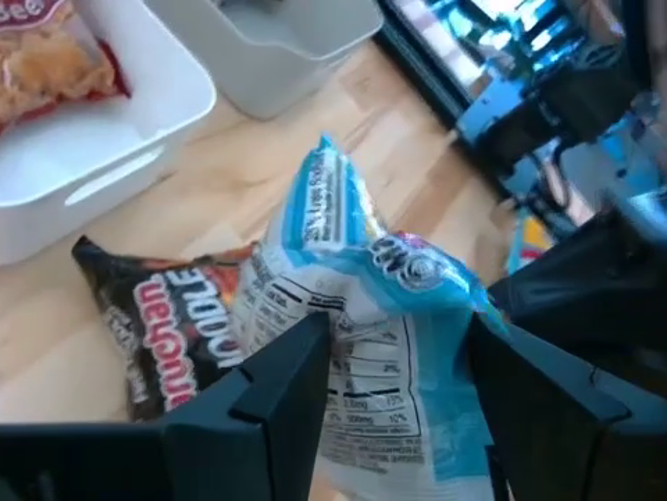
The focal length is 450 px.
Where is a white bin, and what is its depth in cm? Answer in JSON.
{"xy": [0, 224], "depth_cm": 17.9}
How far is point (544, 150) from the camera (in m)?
0.542
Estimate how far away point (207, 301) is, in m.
0.231
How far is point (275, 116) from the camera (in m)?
0.377
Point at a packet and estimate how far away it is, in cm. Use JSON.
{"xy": [405, 437], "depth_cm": 10.7}
